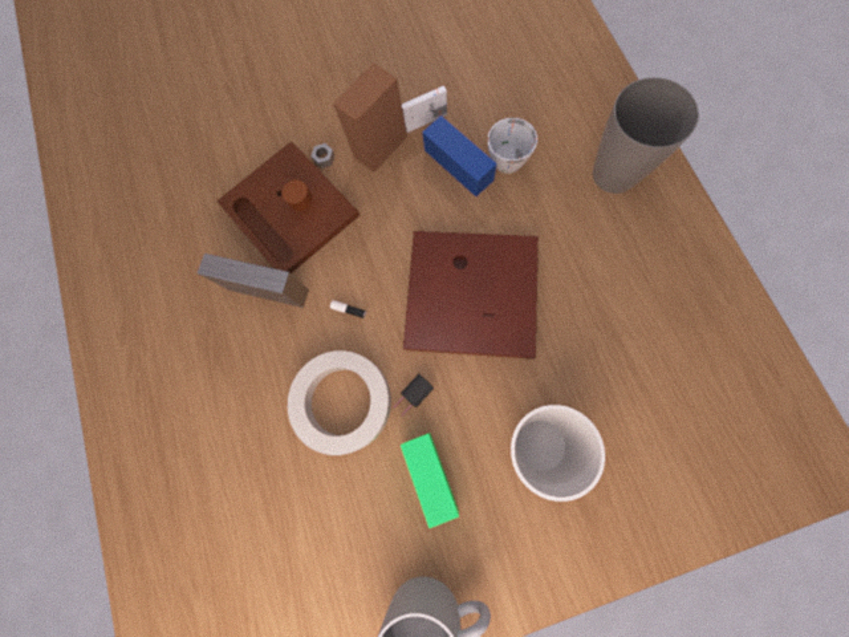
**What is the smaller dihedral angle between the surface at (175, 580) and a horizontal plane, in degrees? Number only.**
0

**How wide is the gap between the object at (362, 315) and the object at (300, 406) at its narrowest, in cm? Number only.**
4.4

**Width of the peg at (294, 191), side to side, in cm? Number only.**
3.2

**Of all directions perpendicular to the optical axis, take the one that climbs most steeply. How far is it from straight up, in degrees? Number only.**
77

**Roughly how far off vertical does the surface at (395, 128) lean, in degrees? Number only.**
0

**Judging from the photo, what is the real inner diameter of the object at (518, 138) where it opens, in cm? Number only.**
5.6

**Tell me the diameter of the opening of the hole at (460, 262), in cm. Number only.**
1.8

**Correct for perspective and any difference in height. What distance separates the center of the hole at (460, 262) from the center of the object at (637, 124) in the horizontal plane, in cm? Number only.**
23.1

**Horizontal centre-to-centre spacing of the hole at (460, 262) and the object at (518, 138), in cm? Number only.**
15.8

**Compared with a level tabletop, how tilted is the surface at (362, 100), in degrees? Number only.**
1

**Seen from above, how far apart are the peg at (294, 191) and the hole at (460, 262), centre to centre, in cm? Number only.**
22.4

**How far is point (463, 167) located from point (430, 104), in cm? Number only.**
10.4

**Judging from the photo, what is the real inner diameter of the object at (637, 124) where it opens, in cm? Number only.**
8.0

